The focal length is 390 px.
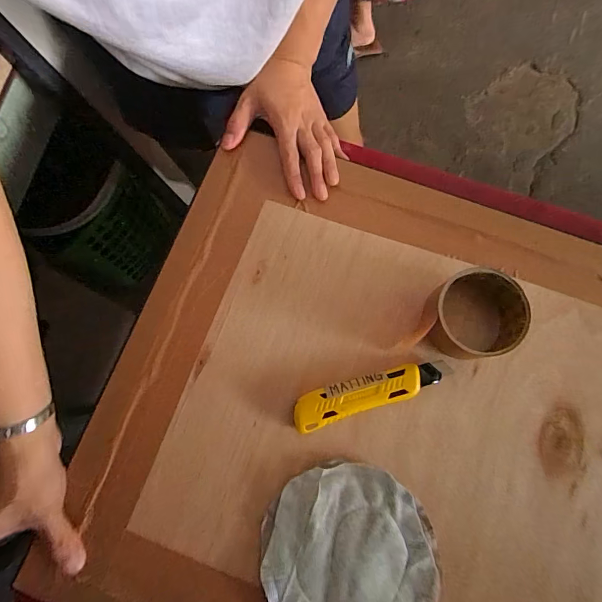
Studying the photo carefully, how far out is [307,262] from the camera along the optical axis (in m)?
0.424

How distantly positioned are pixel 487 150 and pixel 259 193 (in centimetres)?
114.7

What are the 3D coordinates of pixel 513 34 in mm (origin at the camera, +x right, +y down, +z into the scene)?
(754, -942, 1397)

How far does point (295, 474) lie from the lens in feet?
1.231

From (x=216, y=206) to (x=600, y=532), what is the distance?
0.499m

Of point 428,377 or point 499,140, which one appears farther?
point 499,140

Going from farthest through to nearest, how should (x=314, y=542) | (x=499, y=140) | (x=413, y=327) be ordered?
(x=499, y=140) > (x=413, y=327) > (x=314, y=542)

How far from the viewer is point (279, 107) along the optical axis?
434mm

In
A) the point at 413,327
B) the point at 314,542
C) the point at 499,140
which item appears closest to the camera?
the point at 314,542

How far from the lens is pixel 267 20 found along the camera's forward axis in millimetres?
346

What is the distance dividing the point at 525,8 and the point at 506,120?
0.487 meters

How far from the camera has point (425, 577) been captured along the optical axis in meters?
0.354

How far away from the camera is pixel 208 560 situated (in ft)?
1.196

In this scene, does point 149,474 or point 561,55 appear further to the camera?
point 561,55

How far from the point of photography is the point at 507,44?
138.2 centimetres

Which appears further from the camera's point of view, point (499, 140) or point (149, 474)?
point (499, 140)

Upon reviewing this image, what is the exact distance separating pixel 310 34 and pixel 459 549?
0.540 metres

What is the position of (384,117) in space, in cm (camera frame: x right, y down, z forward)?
(29.3, -64.6, 139.0)

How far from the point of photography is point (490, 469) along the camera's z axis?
0.380 metres

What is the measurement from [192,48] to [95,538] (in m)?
0.457

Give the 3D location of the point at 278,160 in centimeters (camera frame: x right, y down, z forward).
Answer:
(-2.5, -15.6, 44.0)

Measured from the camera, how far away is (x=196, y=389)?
1.298 feet

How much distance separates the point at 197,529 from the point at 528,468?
0.322m
